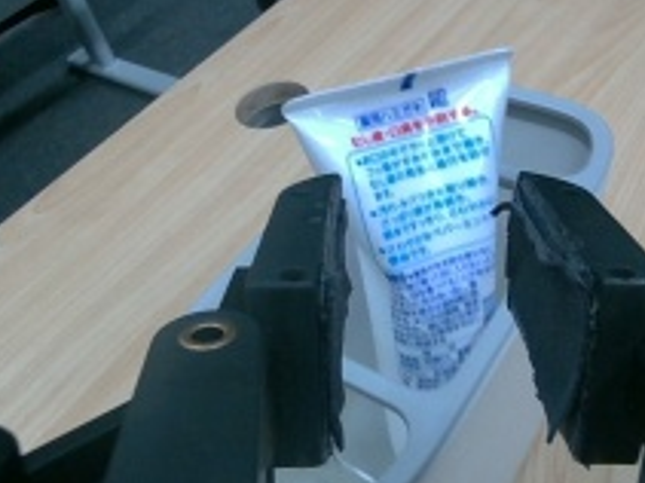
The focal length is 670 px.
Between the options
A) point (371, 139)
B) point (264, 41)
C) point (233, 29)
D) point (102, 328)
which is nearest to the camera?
point (371, 139)

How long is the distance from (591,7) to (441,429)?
15.35 inches

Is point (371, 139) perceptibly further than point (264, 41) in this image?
No

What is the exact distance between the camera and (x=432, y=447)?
0.138m

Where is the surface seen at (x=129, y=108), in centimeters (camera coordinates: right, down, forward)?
(-47.9, -33.5, 171.8)

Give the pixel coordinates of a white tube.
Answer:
[423, 200]

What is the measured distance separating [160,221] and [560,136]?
0.798 ft

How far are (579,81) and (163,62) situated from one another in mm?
1607

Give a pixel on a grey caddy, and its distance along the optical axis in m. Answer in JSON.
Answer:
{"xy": [573, 136], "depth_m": 0.203}

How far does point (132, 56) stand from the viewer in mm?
1884

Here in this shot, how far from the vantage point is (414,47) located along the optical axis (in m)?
0.446

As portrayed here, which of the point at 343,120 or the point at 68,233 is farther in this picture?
the point at 68,233

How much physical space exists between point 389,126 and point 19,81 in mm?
2030

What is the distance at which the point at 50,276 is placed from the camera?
0.371 m

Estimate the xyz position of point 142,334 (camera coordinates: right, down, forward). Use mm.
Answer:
(-86, 45, 328)

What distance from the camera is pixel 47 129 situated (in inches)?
68.32

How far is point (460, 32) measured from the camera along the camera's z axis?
0.448 metres

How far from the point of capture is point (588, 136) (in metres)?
0.196

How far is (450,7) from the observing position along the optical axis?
47.0cm
